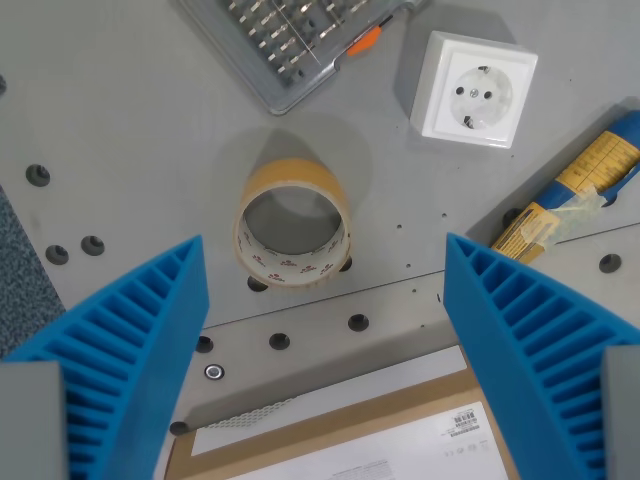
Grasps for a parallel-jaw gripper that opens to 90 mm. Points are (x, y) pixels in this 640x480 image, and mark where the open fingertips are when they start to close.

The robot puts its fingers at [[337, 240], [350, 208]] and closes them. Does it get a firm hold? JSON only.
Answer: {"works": false, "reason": "too_narrow"}

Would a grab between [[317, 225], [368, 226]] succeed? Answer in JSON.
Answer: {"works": true}

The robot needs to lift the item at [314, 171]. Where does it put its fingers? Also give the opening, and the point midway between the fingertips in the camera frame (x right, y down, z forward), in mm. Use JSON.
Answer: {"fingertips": [[324, 223], [362, 225]], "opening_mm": 28, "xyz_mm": [15, -16, 451]}

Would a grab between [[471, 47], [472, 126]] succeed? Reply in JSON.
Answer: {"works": false, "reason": "too_narrow"}

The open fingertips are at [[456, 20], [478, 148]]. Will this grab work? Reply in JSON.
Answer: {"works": true}

